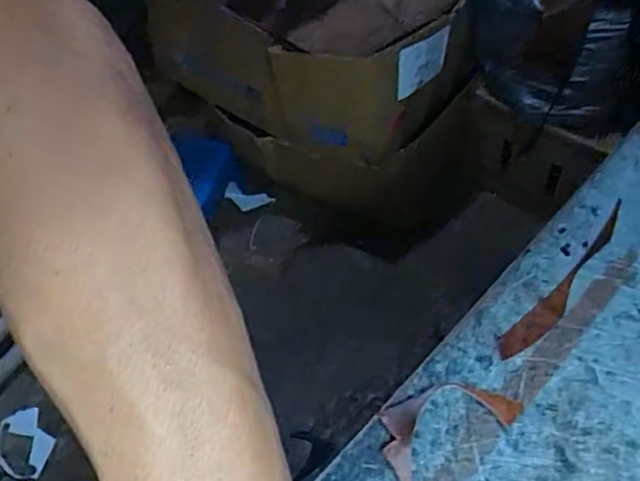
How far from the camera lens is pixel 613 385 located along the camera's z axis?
1.261ft

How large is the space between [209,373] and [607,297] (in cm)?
31.1

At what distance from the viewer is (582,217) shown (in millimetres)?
446

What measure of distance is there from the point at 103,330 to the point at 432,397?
24.5cm

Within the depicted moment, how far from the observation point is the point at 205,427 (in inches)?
7.29

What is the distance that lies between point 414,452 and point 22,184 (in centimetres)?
26.7

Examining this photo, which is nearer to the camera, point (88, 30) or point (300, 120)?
point (88, 30)

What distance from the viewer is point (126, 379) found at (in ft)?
0.58

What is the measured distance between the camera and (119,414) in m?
0.18

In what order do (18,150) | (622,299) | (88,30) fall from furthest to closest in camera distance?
1. (622,299)
2. (88,30)
3. (18,150)

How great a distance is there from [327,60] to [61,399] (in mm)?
1083

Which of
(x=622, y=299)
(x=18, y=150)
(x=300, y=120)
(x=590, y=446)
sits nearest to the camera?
(x=18, y=150)

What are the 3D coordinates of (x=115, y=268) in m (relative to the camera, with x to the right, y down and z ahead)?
(-0.057, 0.008, 0.180)

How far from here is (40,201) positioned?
0.578ft

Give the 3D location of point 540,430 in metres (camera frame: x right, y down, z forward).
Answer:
(0.126, 0.108, 0.369)

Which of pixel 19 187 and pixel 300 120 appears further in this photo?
pixel 300 120

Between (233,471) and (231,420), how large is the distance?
1.4 centimetres

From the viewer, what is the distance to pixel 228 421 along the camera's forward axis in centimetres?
19.0

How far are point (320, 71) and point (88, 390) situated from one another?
1.07 meters

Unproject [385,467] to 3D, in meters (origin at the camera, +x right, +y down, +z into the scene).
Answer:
(0.036, 0.126, 0.359)

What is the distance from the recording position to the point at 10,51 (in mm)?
174

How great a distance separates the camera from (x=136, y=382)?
17.9 centimetres
